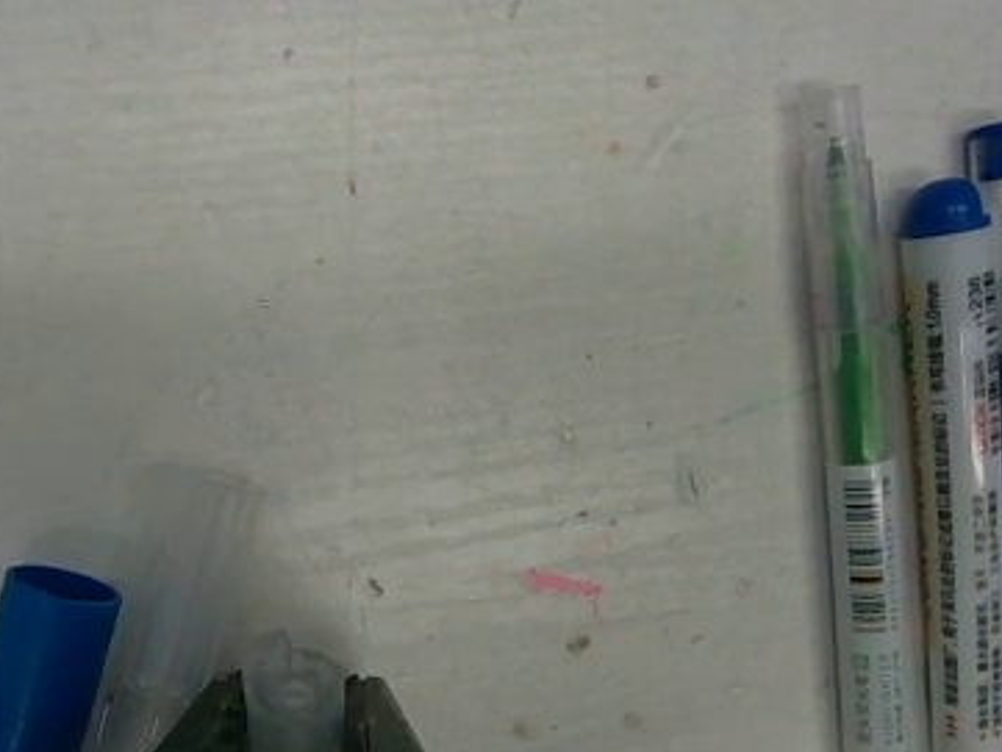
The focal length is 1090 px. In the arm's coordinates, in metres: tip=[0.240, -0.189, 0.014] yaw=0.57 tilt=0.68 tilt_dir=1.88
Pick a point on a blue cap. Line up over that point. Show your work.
Blue cap: at (45, 647)
Spot straight below the gripper: (313, 692)
Error right in the picture: about -0.034 m
Error up in the picture: about 0.011 m
Picture right, in the arm's axes = (cos(yaw), sin(yaw)) = (cos(0.57), sin(0.57)) = (0.842, 0.540)
Picture up, in the arm's axes = (-sin(yaw), cos(yaw)) = (-0.540, 0.842)
Move = error right * picture right + error up * picture up = -0.034 * (0.842, 0.540) + 0.011 * (-0.540, 0.842) = (-0.035, -0.009) m
Goal = tip + move = (0.240, -0.189) + (-0.035, -0.009) = (0.205, -0.198) m
Length of the move = sqrt((-0.035)^2 + (-0.009)^2) = 0.036 m
Lined up before the move (within 0.02 m)? 0.036 >= 0.02, so no
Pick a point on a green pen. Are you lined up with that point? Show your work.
Green pen: at (847, 287)
Spot straight below the gripper: (313, 692)
Error right in the picture: about 0.077 m
Error up in the picture: about 0.055 m
Picture right, in the arm's axes = (cos(yaw), sin(yaw)) = (cos(0.57), sin(0.57)) = (0.842, 0.540)
Picture up, in the arm's axes = (-sin(yaw), cos(yaw)) = (-0.540, 0.842)
Move = error right * picture right + error up * picture up = 0.077 * (0.842, 0.540) + 0.055 * (-0.540, 0.842) = (0.035, 0.088) m
Goal = tip + move = (0.240, -0.189) + (0.035, 0.088) = (0.275, -0.101) m
Length of the move = sqrt(0.035^2 + 0.088^2) = 0.095 m
Lined up (within 0.02 m)? 0.095 >= 0.02, so no
